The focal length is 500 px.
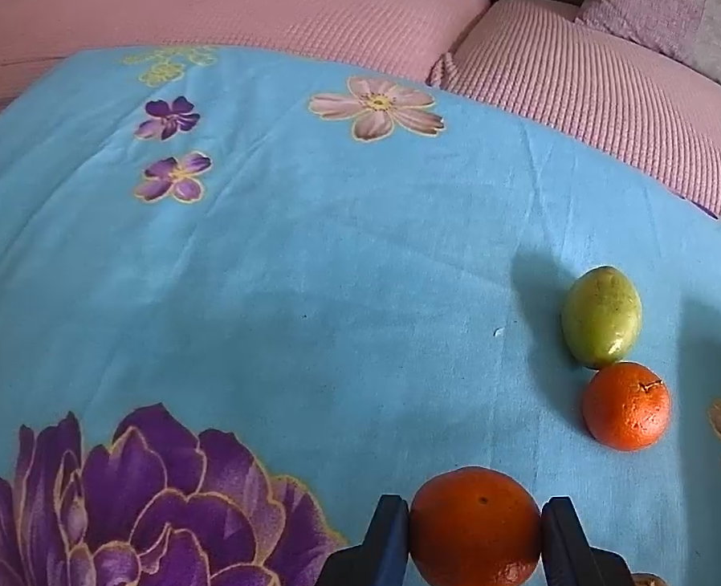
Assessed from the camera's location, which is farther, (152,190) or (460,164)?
(460,164)

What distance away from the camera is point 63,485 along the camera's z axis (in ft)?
0.471

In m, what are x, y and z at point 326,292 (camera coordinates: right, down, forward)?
(-0.015, 0.000, 0.213)

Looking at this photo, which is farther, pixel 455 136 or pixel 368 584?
pixel 455 136

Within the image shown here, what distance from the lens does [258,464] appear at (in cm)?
16.0

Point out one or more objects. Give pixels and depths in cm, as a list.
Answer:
- green oval fruit [600, 316]: 19.5 cm
- round orange mandarin [475, 533]: 10.1 cm
- blue flowered cloth [221, 312]: 20.0 cm

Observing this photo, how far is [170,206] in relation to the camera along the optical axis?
0.768 feet

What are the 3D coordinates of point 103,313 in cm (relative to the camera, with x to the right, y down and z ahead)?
(-11.1, 0.4, 19.2)

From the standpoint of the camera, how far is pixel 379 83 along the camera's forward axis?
33.1 cm

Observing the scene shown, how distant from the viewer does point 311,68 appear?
33.5cm

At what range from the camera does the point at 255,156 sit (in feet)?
0.865

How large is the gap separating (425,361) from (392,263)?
0.053m

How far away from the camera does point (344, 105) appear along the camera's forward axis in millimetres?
308

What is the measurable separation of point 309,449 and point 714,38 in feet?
2.463

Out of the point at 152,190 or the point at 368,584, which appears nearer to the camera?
the point at 368,584

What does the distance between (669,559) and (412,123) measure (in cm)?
28.2

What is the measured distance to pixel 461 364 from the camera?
0.198 metres

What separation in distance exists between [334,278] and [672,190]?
0.281 metres
